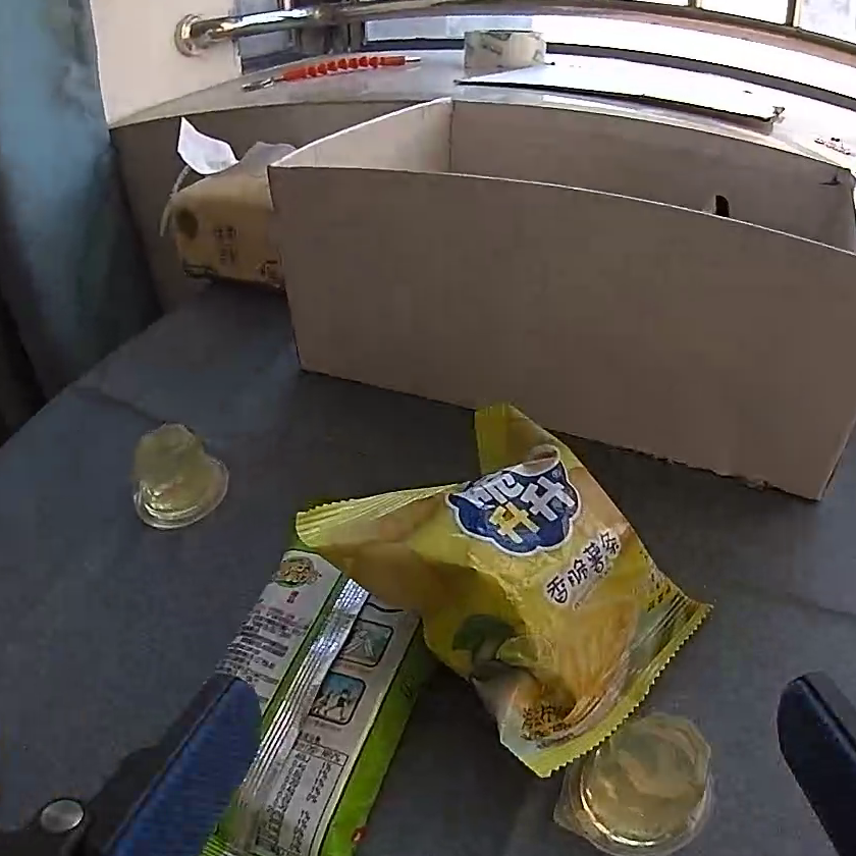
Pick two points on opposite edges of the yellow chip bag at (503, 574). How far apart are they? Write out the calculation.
Real size ≈ 7.1 cm
Edges: (430, 650), (596, 480)
Apparent size = sqrt((596 - 430)^2 + (650 - 480)^2) = 238 px
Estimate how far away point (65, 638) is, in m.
0.20
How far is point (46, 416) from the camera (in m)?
0.30
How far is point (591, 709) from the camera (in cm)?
18.3
